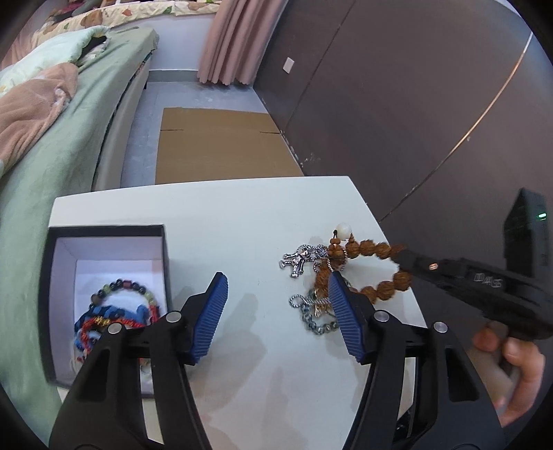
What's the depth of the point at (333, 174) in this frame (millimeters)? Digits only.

854

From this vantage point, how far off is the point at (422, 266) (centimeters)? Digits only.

15

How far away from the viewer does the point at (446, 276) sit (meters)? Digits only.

0.13

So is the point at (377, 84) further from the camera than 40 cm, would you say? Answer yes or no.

yes

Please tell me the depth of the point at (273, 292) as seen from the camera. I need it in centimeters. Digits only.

20

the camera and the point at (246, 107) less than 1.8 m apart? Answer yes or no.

yes

